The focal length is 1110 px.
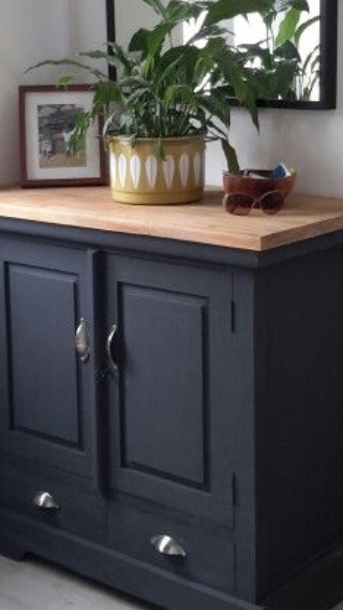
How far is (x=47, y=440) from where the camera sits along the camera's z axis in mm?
2793

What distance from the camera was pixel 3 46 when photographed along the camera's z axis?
293 cm

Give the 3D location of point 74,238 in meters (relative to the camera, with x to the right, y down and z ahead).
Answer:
(-0.22, -0.15, 2.54)

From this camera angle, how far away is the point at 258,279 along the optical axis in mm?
2273

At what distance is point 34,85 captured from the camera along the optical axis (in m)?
2.92

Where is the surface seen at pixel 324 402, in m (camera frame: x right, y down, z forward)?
(0.35, 0.22, 2.59)

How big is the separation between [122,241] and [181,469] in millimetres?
523

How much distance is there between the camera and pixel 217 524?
2465 mm

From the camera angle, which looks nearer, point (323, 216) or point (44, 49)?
point (323, 216)

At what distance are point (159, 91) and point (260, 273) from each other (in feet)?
1.77

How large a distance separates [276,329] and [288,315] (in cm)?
5

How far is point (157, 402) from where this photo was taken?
2.51m

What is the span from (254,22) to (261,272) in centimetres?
72

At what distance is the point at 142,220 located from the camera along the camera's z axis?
7.82ft

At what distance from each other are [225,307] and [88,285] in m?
0.39

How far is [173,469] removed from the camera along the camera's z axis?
2.52 meters

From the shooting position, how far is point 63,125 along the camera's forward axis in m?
2.92

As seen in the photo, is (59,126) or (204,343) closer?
(204,343)

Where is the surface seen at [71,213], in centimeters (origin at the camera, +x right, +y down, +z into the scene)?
(-23, -21, 251)

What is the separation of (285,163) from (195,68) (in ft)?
1.28
